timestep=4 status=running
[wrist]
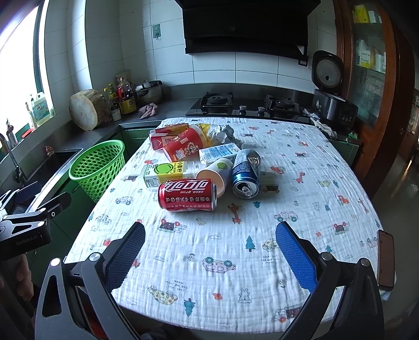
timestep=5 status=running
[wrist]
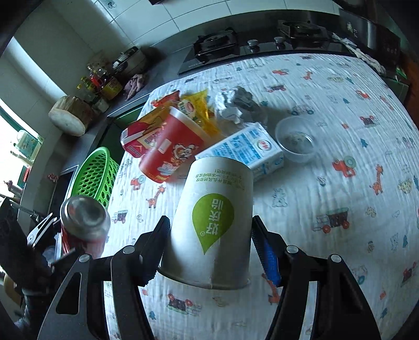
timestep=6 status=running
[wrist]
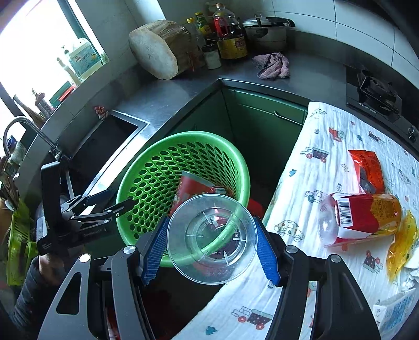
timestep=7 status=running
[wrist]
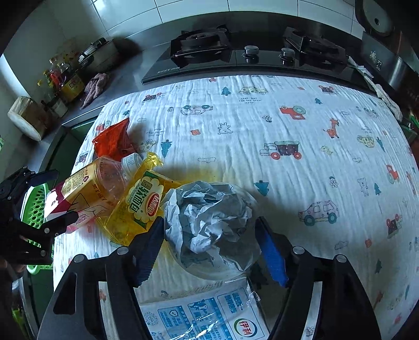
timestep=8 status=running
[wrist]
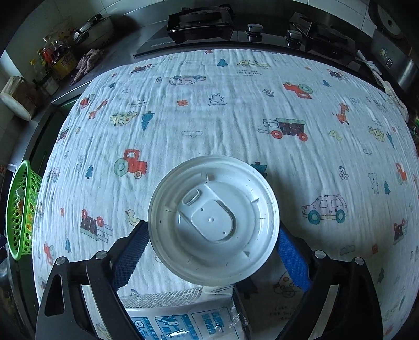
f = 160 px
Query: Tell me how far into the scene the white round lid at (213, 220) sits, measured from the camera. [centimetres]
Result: 11.1 cm
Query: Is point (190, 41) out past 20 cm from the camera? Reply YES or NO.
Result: YES
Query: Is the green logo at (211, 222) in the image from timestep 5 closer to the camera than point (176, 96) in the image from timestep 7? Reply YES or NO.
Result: YES
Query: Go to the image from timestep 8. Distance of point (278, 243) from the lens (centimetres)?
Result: 9.8 cm
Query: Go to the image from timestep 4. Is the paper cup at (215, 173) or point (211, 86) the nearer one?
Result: the paper cup at (215, 173)
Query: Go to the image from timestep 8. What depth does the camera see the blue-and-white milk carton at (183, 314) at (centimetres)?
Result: 6.9 cm
